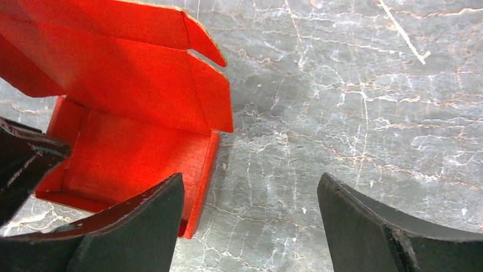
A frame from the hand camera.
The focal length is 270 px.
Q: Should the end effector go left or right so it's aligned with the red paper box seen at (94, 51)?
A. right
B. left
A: B
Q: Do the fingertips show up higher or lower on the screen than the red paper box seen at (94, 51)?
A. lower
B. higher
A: A
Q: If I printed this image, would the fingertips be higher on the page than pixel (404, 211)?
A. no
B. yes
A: B
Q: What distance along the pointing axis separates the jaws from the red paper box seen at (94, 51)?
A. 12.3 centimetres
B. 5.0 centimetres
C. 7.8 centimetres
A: B
